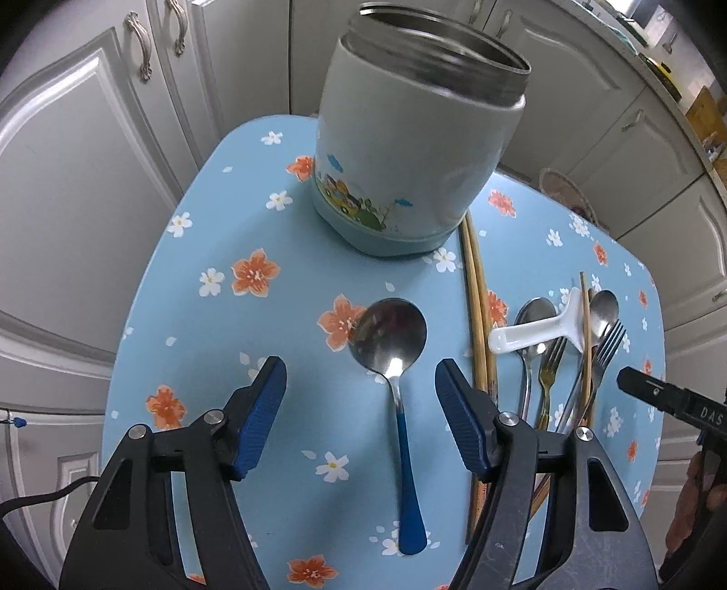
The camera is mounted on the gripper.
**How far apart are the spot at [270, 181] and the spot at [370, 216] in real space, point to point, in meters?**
Around 0.095 meters.

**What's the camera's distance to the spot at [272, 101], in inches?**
Around 23.1 inches.

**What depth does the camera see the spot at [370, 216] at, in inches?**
Around 5.5 inches.

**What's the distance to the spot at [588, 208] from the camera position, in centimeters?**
Around 64.7 centimeters.

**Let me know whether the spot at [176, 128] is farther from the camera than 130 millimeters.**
Yes.

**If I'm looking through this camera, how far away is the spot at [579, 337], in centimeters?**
Around 16.8 centimeters.

